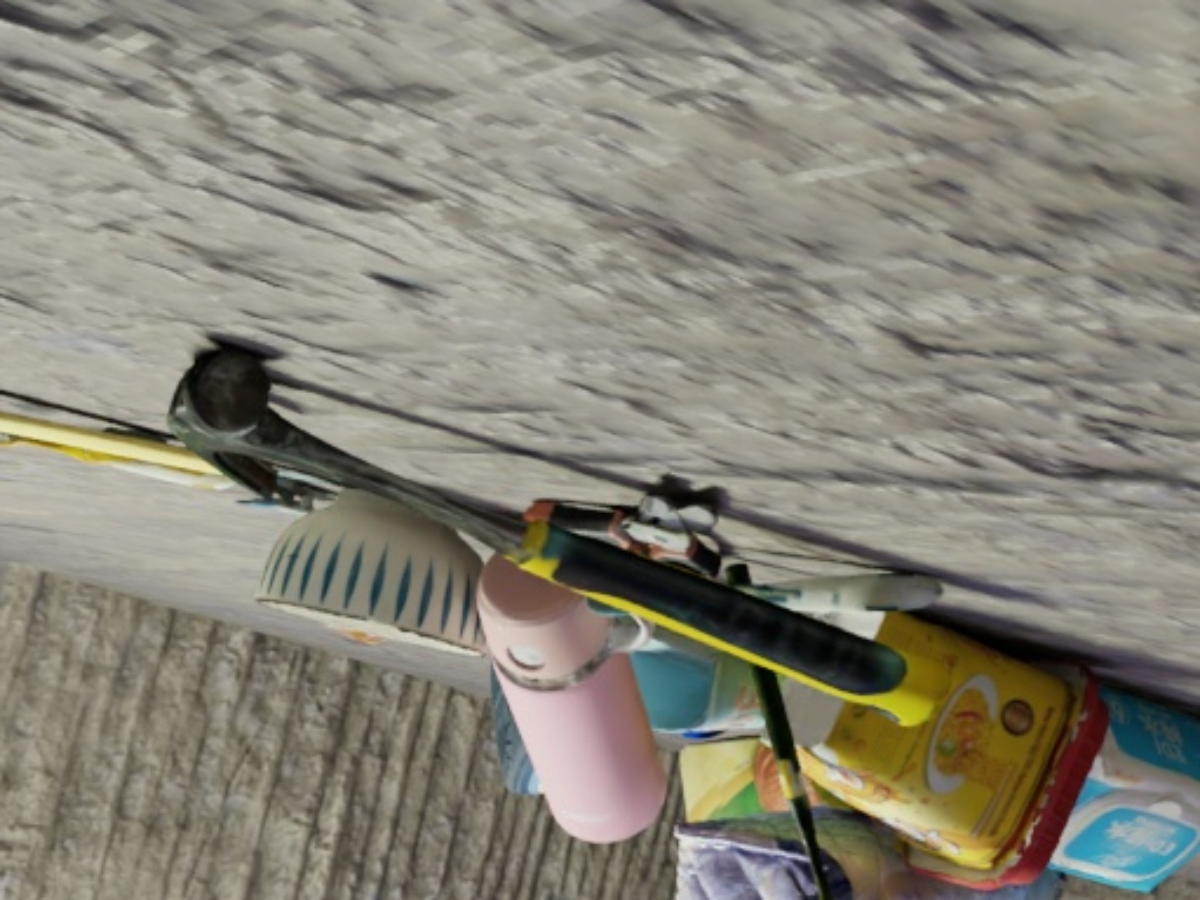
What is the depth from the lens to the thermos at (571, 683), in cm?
107.8
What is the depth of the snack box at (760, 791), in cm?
132.9
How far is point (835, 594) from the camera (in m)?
0.914
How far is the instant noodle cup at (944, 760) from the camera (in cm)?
101.2
